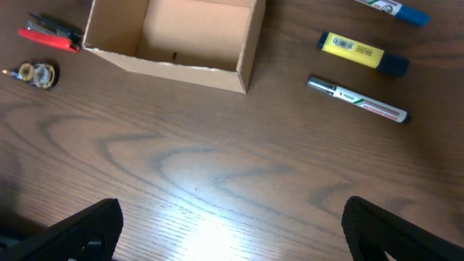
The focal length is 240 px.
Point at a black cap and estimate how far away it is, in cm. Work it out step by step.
Pixel: (394, 64)
Edges: (381, 59), (406, 69)
Size in pixels = √((406 − 381)² + (69 − 59)²) = 27 px
Real size ≈ 3.3 cm
Distance from the camera = focal length × real size / size in pixels = 240 × 3.3 / 27 = 29.3 cm
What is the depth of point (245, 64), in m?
0.279
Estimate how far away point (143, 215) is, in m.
0.350
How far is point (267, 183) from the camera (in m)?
0.329
